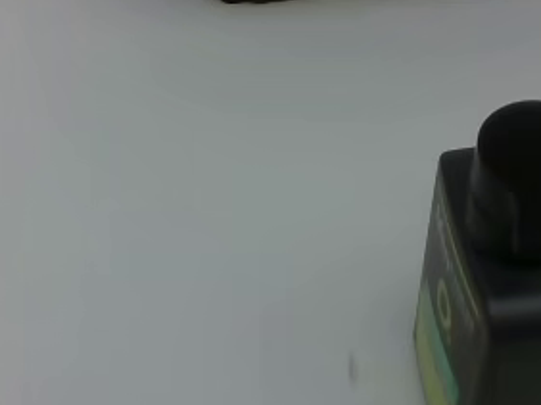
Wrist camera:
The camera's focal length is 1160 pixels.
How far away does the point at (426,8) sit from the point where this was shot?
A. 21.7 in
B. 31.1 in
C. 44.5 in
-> A.
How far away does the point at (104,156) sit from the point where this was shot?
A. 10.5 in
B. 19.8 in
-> B.
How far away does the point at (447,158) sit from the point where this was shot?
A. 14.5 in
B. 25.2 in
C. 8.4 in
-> A.
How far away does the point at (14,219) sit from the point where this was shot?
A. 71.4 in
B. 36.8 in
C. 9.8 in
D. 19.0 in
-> D.
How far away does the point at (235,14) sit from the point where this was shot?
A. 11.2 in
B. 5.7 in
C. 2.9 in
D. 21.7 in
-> D.
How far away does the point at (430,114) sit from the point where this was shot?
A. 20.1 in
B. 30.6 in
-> A.
